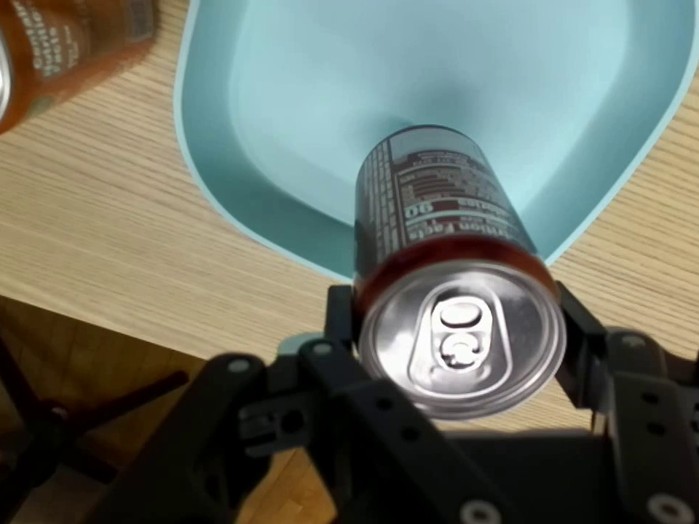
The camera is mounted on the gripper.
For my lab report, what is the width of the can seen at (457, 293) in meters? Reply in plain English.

Maybe 0.051m.

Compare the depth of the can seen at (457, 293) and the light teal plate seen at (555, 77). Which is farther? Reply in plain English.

I think the light teal plate.

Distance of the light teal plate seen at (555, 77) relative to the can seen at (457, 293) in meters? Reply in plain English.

0.139m

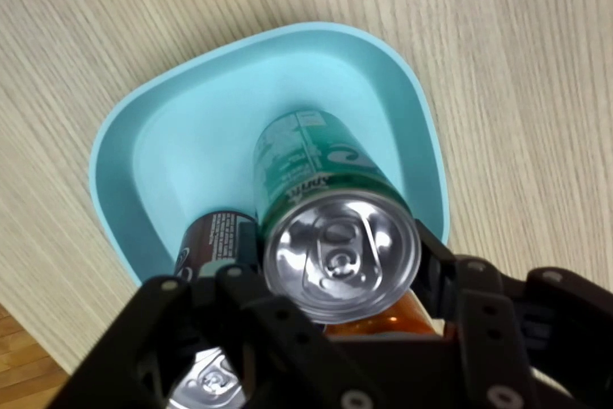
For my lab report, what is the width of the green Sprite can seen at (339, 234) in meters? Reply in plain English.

Maybe 0.051m.

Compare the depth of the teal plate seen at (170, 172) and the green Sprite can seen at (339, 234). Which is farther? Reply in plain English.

I think the teal plate.

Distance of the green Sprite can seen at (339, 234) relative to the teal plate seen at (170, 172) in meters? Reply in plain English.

0.132m

